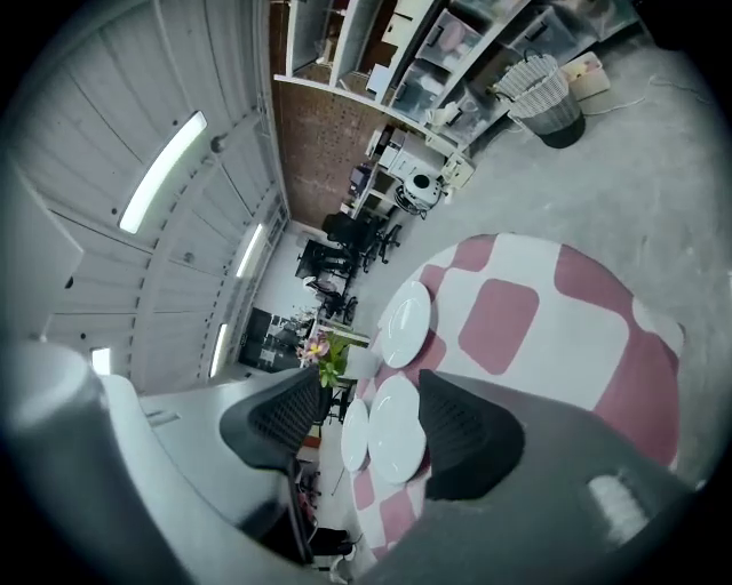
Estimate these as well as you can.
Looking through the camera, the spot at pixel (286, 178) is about 325.4 cm away.
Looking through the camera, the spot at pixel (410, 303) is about 30.5 cm away.
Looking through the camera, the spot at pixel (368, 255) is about 365.7 cm away.
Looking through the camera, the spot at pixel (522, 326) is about 11.3 cm away.
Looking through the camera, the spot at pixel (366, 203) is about 339.8 cm away.
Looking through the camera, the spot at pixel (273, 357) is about 425.1 cm away.
